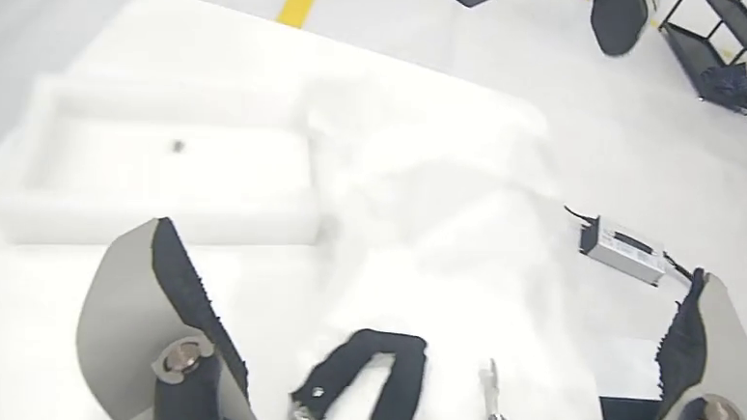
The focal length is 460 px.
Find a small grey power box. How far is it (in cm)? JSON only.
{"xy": [605, 243], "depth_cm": 146.1}
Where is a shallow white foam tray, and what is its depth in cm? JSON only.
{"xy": [103, 155], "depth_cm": 41.7}
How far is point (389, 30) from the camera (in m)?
1.96
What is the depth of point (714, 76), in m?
2.54
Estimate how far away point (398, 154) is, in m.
0.56
